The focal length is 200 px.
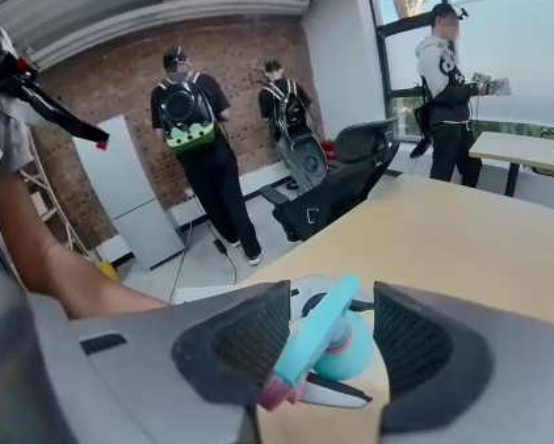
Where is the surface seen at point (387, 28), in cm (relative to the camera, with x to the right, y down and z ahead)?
(116.4, -225.5, 137.6)

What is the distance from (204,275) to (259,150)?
5.874ft

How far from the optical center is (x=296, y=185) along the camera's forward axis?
2.902 meters

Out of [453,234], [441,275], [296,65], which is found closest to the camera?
[441,275]

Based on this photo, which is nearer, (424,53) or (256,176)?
(424,53)

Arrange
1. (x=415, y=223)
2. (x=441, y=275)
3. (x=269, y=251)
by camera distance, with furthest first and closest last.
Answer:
(x=269, y=251), (x=415, y=223), (x=441, y=275)

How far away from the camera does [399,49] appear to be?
4.768 ft

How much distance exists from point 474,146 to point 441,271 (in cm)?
119.7

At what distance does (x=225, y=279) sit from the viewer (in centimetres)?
177.6

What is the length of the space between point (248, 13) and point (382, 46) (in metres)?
1.861

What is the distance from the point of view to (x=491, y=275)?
0.950ft

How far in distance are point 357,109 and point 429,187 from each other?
2.136 meters

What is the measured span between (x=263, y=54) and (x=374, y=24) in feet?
5.074

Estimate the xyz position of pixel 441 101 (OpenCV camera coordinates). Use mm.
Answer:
(1026, -756, 821)

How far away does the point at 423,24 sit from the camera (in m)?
1.038

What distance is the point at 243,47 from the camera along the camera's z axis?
2.055 m

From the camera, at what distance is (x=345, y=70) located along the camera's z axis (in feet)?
6.592

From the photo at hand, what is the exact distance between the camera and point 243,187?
289.1 cm

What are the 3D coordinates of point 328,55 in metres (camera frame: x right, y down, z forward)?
(0.605, -2.307, 2.099)

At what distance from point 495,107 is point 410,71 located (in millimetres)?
1072

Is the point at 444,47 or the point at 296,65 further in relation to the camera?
the point at 296,65

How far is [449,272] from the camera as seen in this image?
355mm

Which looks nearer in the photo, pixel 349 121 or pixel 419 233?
pixel 419 233
